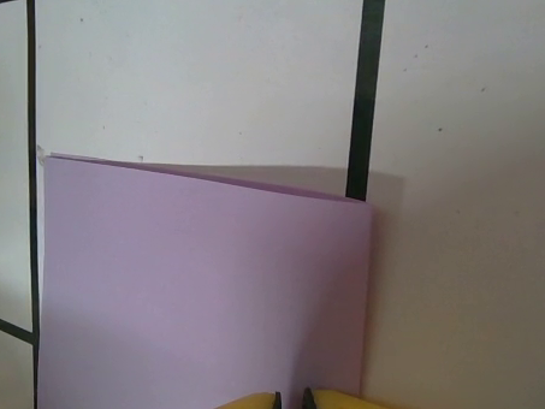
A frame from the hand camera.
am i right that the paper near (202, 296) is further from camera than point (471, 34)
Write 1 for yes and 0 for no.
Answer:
1
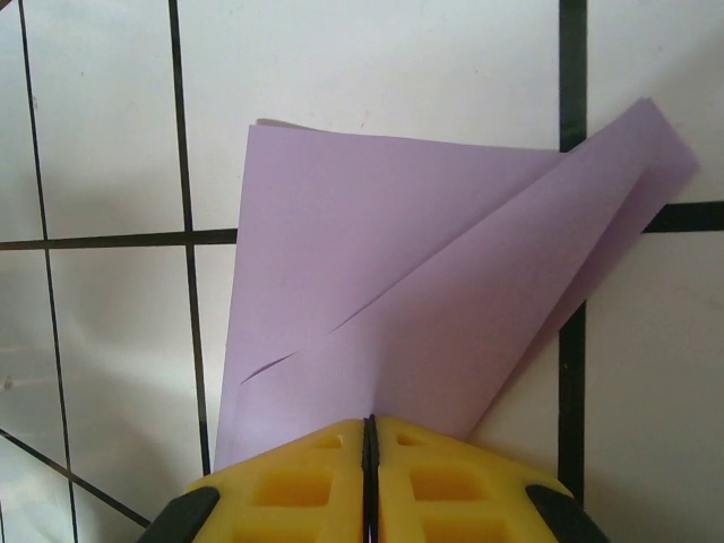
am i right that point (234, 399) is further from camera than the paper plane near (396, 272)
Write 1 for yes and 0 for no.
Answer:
1
